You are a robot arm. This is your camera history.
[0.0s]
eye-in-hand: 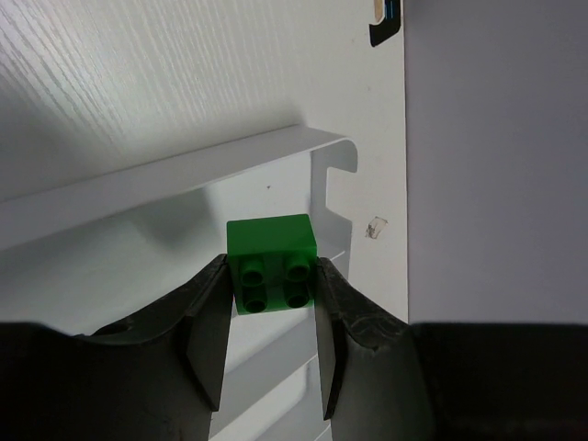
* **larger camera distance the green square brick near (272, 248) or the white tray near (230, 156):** the white tray
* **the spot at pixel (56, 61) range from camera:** 0.123m
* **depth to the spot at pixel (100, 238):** 0.154m
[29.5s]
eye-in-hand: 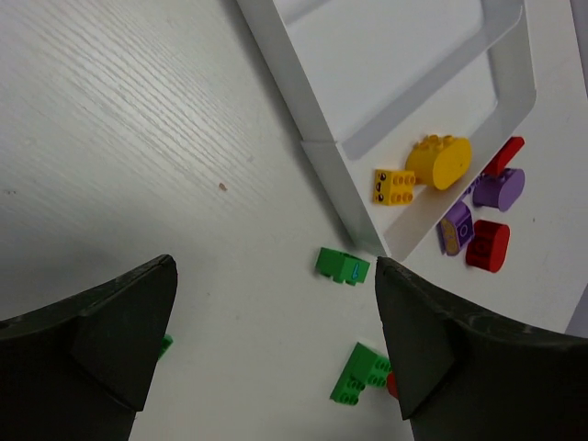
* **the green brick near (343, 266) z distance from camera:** 0.295m
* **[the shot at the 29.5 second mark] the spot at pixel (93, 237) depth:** 0.214m
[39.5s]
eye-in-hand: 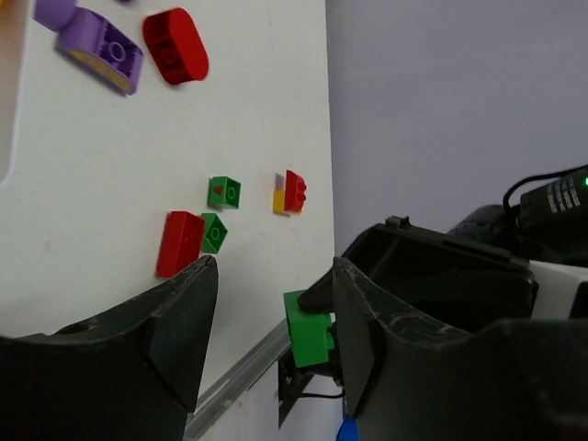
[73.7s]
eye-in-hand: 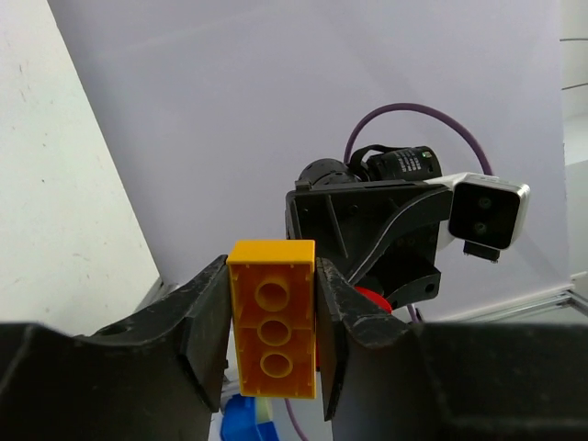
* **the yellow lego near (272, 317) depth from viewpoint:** 0.134m
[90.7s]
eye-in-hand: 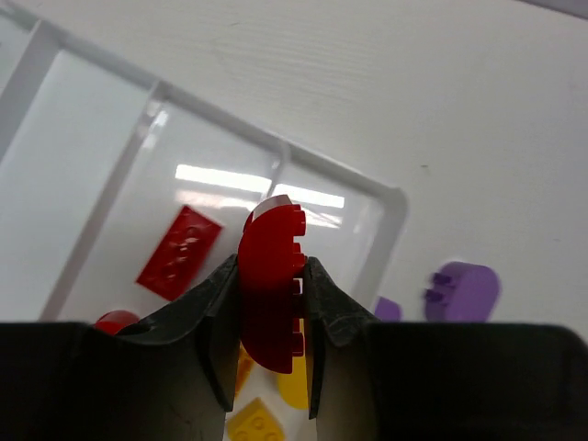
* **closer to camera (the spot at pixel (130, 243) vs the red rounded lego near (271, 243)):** the red rounded lego near (271, 243)
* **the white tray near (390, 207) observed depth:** 0.294m
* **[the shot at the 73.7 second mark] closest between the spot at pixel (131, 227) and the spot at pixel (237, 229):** the spot at pixel (131, 227)
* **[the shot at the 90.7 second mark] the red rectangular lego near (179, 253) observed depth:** 0.248m
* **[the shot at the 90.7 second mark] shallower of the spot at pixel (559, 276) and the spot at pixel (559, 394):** the spot at pixel (559, 394)
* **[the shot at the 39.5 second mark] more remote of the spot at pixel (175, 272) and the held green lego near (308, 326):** the spot at pixel (175, 272)
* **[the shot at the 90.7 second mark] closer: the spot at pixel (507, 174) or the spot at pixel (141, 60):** the spot at pixel (141, 60)
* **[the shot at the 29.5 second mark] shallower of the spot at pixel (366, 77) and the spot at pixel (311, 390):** the spot at pixel (366, 77)
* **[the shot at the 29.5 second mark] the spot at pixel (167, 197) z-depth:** 0.234m
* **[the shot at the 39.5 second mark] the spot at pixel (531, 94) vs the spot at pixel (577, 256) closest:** the spot at pixel (577, 256)
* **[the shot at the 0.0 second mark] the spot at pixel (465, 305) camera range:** 0.395m
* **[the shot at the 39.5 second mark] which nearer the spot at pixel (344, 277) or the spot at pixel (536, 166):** the spot at pixel (344, 277)
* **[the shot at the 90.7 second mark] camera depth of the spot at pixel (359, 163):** 0.301m
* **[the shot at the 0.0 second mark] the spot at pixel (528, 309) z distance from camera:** 0.334m
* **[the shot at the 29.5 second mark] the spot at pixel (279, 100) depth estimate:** 0.265m
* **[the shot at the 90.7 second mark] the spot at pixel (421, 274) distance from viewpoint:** 0.312m
